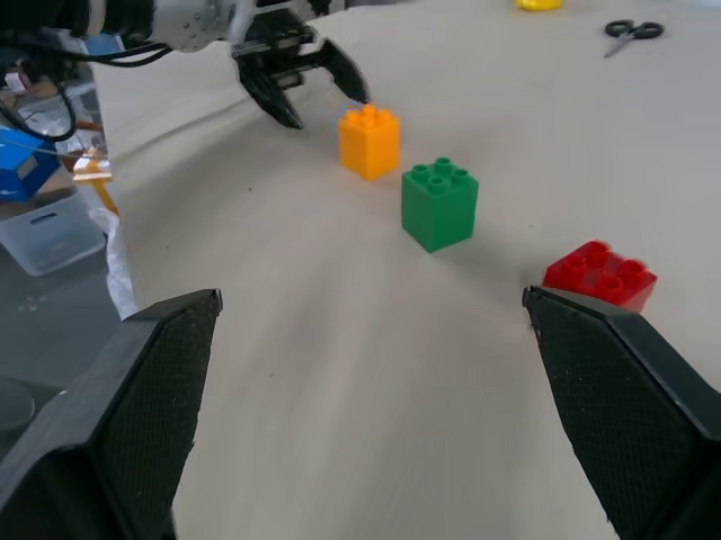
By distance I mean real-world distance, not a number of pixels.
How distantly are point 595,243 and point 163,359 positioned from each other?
0.588ft

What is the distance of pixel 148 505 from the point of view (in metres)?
0.065

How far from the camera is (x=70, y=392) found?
6.1 centimetres

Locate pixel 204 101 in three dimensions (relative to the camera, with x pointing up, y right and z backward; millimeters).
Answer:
(174, -154, -457)

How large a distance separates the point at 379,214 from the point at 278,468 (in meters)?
0.169

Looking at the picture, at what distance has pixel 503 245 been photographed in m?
0.254

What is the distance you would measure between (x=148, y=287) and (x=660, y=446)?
24.7 centimetres

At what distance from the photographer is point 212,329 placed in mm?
103

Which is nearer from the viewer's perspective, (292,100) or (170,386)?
(170,386)

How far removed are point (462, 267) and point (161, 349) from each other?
19.5cm

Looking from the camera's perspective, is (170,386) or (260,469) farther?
(260,469)

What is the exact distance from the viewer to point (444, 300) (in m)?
0.225

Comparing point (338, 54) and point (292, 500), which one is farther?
point (338, 54)

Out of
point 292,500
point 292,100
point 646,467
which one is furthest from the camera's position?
point 292,100

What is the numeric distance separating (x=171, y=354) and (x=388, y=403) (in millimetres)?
125

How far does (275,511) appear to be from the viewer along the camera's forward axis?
0.156 meters

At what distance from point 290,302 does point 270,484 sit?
93 mm

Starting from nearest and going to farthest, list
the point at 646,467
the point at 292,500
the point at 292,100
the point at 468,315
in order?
the point at 646,467 → the point at 292,500 → the point at 468,315 → the point at 292,100

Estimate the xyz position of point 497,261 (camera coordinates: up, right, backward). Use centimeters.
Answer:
(0.5, 8.0, -24.5)

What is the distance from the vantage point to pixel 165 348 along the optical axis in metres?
0.073

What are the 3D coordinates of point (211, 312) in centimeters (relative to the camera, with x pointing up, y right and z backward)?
(-1.0, -3.2, -10.0)

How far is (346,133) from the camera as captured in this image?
12.31 inches

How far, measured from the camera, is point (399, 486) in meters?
0.158
